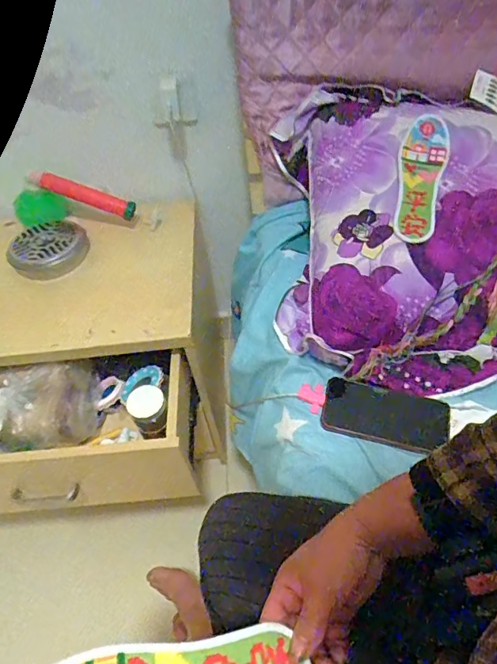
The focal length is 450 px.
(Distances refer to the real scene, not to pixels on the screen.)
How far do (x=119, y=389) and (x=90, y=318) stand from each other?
0.446 feet

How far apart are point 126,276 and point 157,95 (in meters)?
0.326

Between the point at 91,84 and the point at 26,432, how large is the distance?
0.619 metres

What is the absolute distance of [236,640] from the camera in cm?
32.9

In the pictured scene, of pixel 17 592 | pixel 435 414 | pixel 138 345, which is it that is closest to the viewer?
pixel 435 414

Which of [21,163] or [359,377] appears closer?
[359,377]

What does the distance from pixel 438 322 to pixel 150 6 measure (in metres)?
0.652

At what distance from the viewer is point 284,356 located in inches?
25.40

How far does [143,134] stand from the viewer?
0.860 m

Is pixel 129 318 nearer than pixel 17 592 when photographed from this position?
Yes

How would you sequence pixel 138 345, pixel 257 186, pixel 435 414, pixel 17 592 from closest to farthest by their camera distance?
pixel 435 414 < pixel 138 345 < pixel 257 186 < pixel 17 592

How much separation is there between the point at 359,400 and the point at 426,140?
0.397 metres

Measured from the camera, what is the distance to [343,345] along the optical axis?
641 millimetres

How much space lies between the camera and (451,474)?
1.094ft

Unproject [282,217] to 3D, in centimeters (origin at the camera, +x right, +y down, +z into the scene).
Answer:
(6.4, -21.2, 83.5)

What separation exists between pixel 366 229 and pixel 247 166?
0.305 metres

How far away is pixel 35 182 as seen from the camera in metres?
0.901

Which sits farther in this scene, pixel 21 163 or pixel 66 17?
pixel 21 163

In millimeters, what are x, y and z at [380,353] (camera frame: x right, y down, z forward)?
(184, 30, 631)

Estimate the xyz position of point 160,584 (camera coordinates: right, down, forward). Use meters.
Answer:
(-0.156, 0.446, 0.799)

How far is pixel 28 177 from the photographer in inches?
35.41

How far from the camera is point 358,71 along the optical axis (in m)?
0.776

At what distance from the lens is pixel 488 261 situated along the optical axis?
1.989 ft
